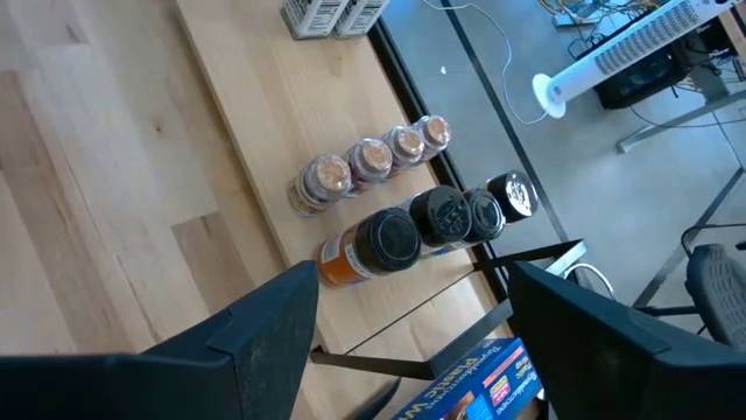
The sideways correction needed to align the end effector with the jar seen at [374, 250] is 1.5 cm left.
The sideways correction needed to align the end effector with the blue box seen at [487, 386] is 9.6 cm right.
Looking down the gripper's axis, the fingertips are behind the jar seen at [374, 250] by 12.7 cm.
Depth-wise, along the approach, the blue box seen at [487, 386] lies in front of the fingers by 19.5 cm.
